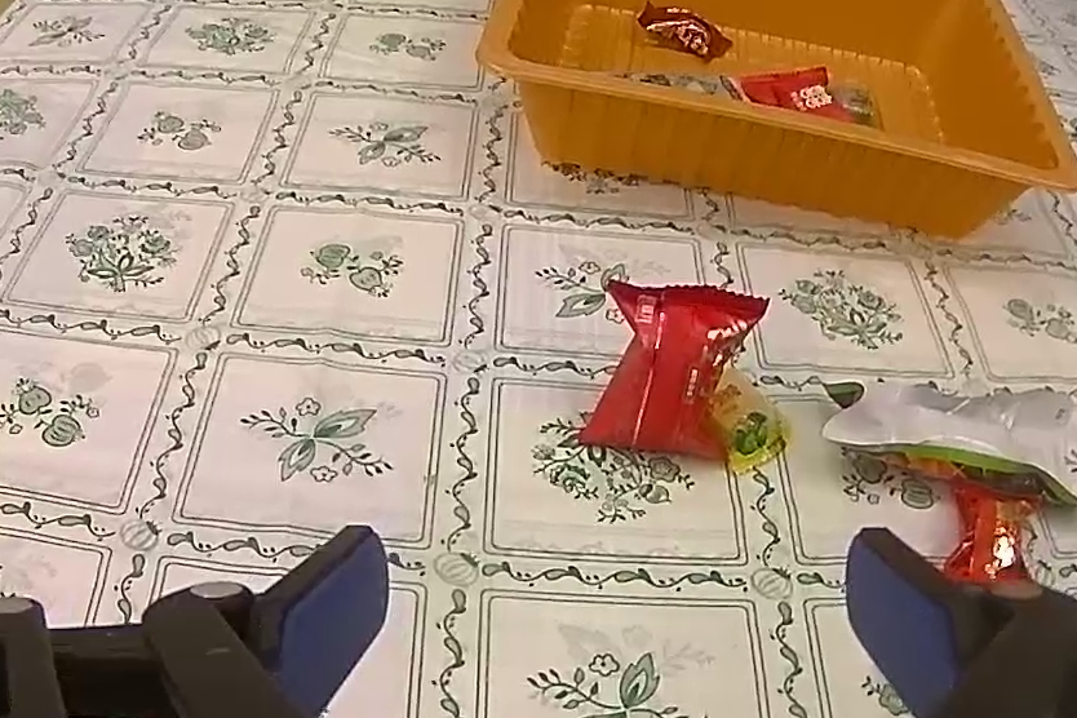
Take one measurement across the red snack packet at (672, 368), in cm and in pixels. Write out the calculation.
Real size ≈ 5.6 cm
Opposite edges: (657, 451), (689, 285)
Size in pixels = √((689 - 657)² + (451 - 285)²) = 169 px
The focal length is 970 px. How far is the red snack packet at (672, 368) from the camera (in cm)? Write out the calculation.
Depth = focal length · real size / size in pixels = 970 · 5.6 / 169 = 32.1 cm
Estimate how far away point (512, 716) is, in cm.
25.1
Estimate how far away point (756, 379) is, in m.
0.361
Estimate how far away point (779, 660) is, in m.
0.275
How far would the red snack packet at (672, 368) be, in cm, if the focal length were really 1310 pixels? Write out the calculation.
Depth = focal length · real size / size in pixels = 1310 · 5.6 / 169 = 43.4 cm
